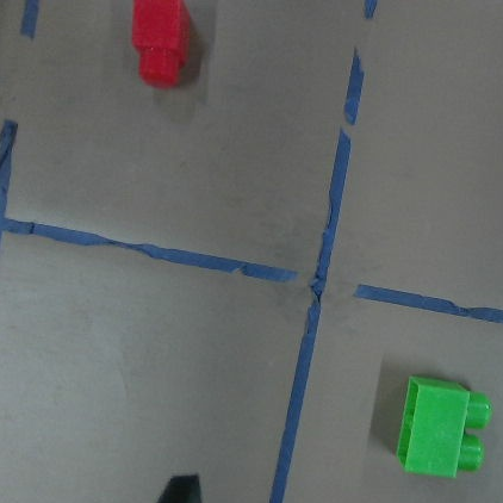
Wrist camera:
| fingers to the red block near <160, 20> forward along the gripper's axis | 23 cm |
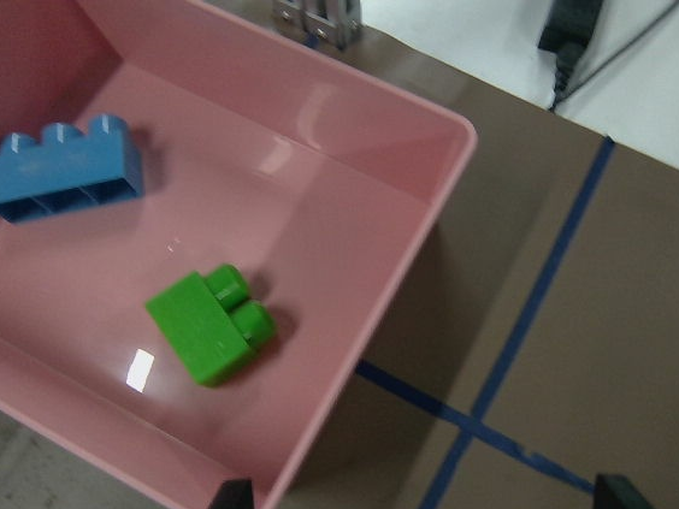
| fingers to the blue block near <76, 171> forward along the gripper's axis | 21 cm |
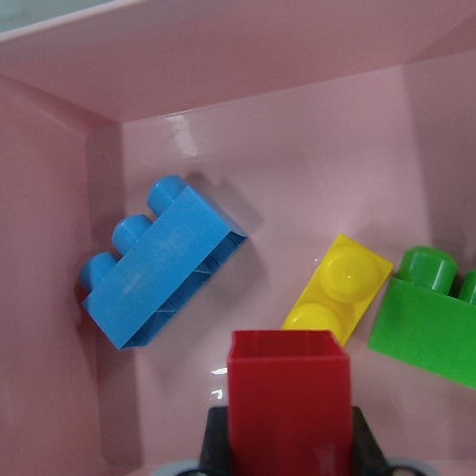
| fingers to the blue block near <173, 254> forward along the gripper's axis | 12 cm |
